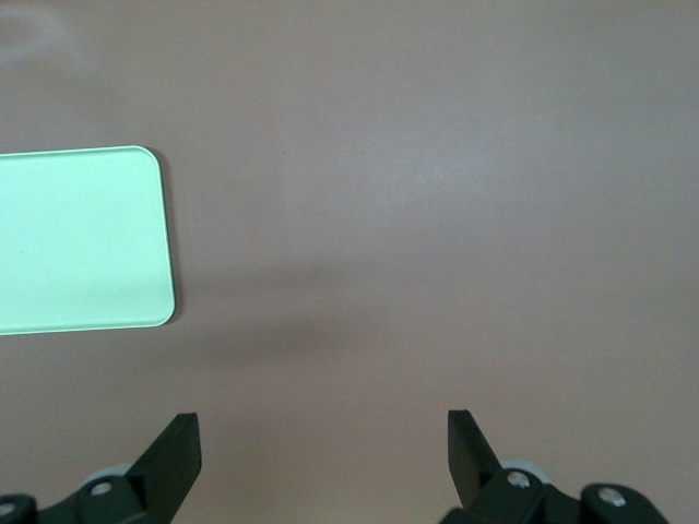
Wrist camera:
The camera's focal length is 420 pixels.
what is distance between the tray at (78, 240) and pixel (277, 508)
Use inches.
20.4

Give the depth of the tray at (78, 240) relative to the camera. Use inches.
24.5

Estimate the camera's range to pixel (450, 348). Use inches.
25.1

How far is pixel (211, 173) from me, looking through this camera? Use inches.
24.1

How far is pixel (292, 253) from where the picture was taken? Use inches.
24.6

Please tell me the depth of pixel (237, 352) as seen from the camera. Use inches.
25.3

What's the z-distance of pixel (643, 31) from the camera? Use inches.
22.8

